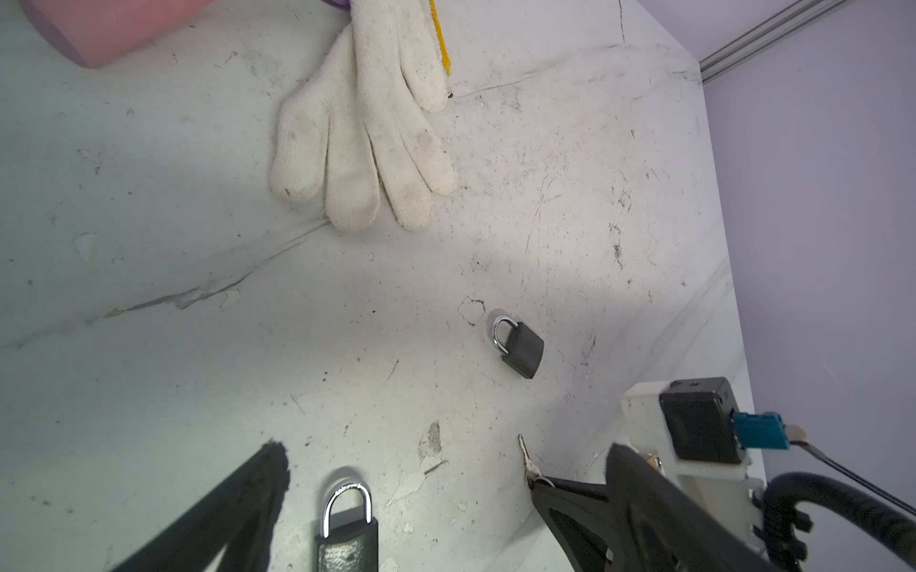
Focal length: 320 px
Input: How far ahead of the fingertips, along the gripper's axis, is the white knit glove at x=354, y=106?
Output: Looks like 16 cm.
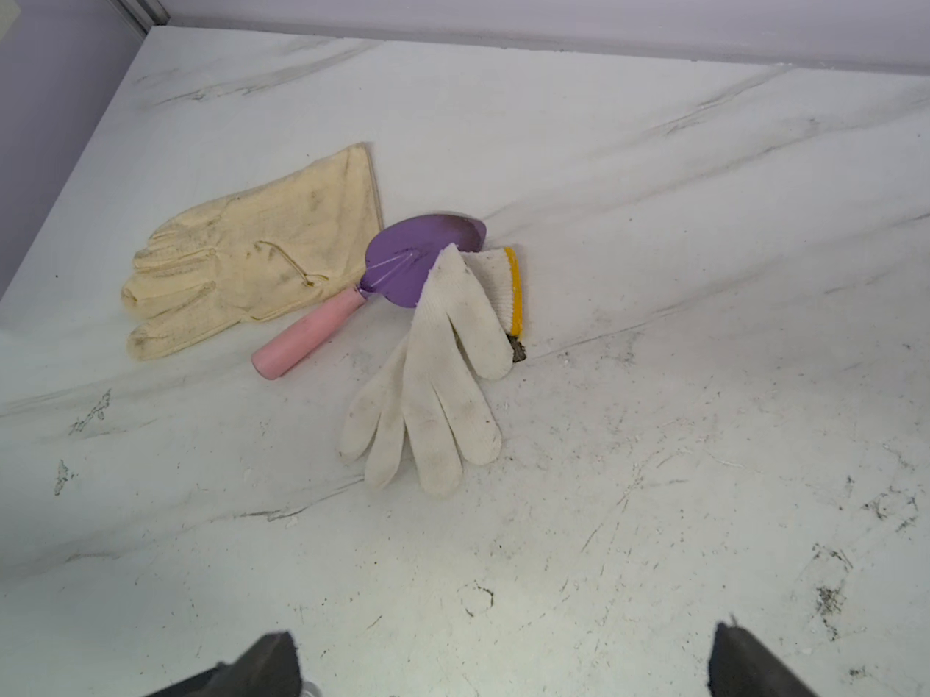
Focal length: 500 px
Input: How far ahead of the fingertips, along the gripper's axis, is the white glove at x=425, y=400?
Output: Looks like 25 cm.
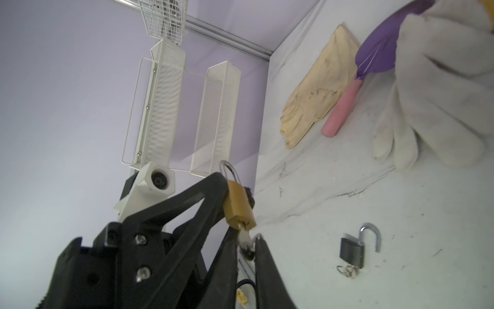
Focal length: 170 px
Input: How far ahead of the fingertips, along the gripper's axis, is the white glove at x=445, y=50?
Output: Looks like 15 cm.
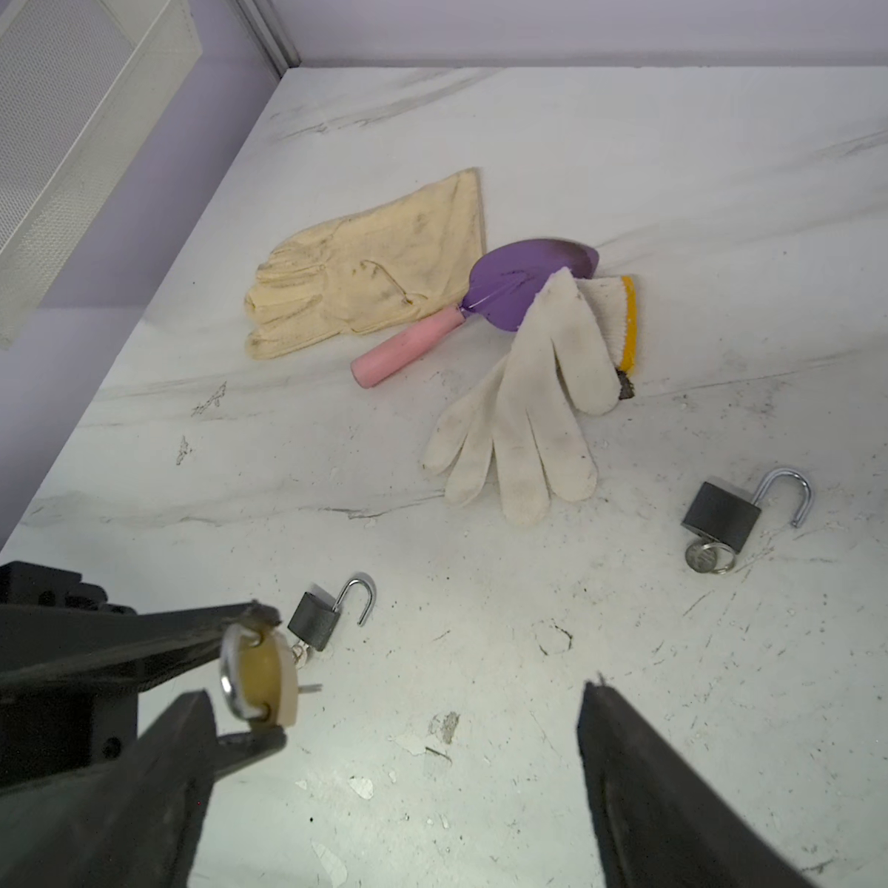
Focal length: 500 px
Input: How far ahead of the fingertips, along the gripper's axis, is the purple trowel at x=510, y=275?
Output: Looks like 33 cm.
